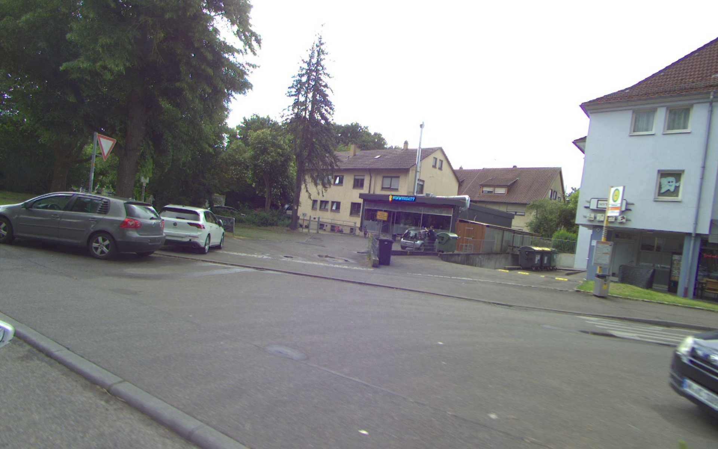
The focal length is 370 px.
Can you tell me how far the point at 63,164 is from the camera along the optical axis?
95.2 feet

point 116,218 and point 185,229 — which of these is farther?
point 185,229

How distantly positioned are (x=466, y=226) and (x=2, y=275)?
88.1 feet

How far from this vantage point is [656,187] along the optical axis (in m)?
17.0

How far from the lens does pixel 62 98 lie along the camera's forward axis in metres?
15.6

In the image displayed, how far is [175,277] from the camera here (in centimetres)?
777

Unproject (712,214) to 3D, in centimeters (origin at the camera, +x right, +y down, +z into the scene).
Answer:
(1532, -86, 1604)

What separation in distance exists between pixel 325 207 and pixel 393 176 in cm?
977

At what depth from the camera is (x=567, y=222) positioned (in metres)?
45.4

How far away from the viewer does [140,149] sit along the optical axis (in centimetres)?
1694

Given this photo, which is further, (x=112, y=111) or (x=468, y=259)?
(x=468, y=259)

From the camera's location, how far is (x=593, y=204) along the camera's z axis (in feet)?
60.5

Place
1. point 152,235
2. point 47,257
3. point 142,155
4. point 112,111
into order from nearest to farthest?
point 47,257
point 152,235
point 112,111
point 142,155

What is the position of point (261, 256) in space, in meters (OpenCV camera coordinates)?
(-3.73, 0.80, 13.84)

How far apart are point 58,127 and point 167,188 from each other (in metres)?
15.4

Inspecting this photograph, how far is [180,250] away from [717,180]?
21.7m

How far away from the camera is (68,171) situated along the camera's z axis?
2897cm

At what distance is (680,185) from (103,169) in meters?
57.7

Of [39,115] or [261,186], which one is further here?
[261,186]

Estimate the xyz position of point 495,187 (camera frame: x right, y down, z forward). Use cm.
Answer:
(1886, -632, 5175)

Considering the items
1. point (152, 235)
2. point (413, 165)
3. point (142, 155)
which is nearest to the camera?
point (152, 235)

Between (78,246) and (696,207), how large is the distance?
2252 cm

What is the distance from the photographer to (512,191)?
50.5m
